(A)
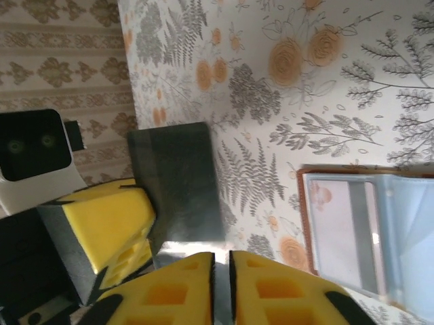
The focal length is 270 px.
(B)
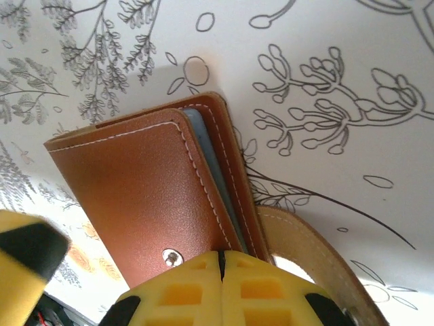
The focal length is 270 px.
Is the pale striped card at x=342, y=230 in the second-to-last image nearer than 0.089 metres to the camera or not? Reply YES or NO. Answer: NO
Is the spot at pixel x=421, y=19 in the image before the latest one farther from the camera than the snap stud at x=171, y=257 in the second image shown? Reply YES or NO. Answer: YES
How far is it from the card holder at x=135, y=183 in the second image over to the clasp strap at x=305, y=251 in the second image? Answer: ~0.062 metres
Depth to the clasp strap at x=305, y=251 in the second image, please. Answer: ~0.086 metres
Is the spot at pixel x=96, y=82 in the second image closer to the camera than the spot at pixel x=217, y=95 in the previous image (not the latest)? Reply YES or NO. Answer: YES
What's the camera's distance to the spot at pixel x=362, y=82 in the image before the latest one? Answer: ~0.184 metres
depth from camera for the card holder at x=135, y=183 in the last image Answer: ~0.093 metres
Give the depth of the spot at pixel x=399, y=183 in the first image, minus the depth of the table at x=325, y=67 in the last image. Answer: 0.106 metres
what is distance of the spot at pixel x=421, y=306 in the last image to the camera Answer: ~0.078 metres
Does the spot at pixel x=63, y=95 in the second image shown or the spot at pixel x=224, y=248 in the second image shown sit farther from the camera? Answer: the spot at pixel x=63, y=95 in the second image shown
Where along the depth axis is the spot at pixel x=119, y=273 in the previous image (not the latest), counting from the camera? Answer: ~0.136 metres
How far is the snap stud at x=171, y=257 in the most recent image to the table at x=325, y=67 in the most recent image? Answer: ~0.084 metres
